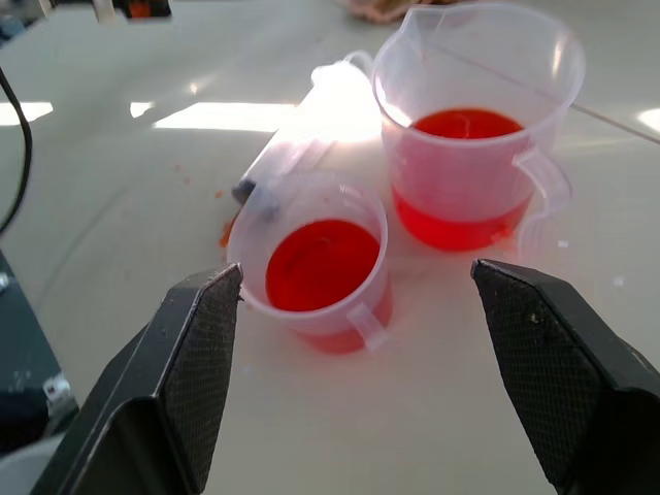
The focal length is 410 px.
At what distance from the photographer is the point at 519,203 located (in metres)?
0.22

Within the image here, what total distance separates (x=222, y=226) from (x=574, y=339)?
27.9 cm

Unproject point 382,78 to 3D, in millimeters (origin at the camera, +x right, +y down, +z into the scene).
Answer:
(28, -87, 211)

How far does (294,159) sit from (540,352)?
0.920 feet

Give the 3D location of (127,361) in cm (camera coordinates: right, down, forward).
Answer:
(-3.1, 1.8, 6.1)

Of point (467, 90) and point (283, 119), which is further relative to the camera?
point (283, 119)

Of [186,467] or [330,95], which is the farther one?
[330,95]

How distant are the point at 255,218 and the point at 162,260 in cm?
13.4

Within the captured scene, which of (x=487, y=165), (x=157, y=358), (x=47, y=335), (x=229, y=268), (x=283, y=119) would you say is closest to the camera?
(x=157, y=358)

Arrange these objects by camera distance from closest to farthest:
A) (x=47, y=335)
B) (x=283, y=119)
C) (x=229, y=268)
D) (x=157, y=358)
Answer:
(x=157, y=358), (x=229, y=268), (x=47, y=335), (x=283, y=119)

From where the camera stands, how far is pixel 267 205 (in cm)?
21.6

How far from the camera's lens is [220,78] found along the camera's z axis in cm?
41.7

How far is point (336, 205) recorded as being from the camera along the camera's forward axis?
0.23 m

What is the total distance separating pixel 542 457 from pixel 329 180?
170 millimetres

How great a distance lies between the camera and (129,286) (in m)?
0.30

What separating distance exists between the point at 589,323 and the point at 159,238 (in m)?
0.31

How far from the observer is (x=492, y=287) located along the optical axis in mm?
92

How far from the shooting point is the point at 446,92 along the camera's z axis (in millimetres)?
247

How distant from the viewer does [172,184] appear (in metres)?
0.35

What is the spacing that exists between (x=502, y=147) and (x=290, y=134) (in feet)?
0.68

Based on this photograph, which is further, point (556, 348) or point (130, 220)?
point (130, 220)

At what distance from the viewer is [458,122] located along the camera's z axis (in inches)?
9.73

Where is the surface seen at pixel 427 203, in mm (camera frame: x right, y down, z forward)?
(56, -23, 228)
